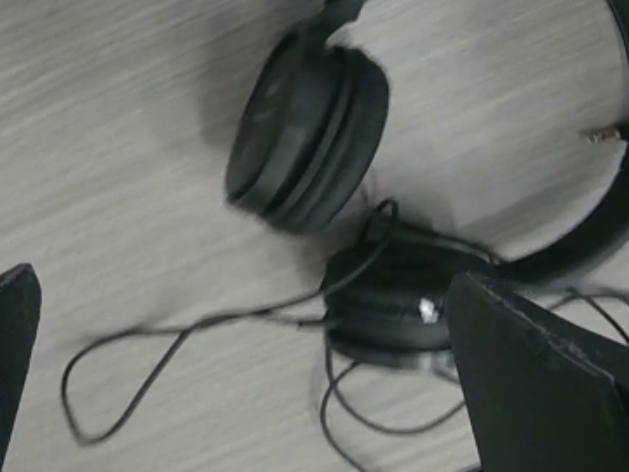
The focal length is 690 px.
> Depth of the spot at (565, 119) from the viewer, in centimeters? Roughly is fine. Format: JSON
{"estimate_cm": 29}
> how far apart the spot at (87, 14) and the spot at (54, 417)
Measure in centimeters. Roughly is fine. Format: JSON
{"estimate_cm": 18}
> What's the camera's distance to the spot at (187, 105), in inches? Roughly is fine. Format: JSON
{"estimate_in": 10}
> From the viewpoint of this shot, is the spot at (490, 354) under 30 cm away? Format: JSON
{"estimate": true}
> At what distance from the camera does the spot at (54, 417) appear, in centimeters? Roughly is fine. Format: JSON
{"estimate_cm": 31}
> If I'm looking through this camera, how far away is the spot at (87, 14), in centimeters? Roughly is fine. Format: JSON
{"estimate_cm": 23}
